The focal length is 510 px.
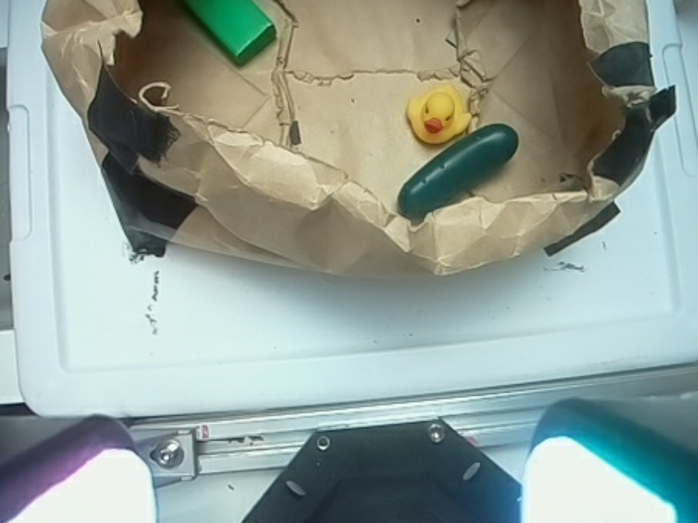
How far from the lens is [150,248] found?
28.7 centimetres

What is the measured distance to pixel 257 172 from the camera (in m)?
0.184

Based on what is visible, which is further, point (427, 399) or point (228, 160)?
point (427, 399)

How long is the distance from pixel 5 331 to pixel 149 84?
17.1cm

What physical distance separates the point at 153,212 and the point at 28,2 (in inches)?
7.71

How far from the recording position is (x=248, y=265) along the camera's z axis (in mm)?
288

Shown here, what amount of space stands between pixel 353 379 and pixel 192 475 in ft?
0.339

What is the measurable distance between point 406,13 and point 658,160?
0.566 feet

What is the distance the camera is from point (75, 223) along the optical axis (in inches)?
11.35

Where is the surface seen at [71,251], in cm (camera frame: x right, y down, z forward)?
(-16.1, -0.6, 28.6)

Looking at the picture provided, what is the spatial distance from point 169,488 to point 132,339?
8.5cm

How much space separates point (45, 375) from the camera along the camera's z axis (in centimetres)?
27.7

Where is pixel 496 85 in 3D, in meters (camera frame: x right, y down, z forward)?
(0.087, -0.104, 0.303)

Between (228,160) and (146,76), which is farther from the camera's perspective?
(146,76)

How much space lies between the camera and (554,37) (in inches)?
11.77

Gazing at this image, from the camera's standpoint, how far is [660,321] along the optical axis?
28.7 centimetres

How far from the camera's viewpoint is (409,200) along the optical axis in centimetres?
28.3

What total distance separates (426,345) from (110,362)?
0.585 ft

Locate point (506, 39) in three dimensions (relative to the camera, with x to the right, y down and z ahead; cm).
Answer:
(9.4, -13.2, 30.4)

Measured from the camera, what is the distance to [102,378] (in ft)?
0.914
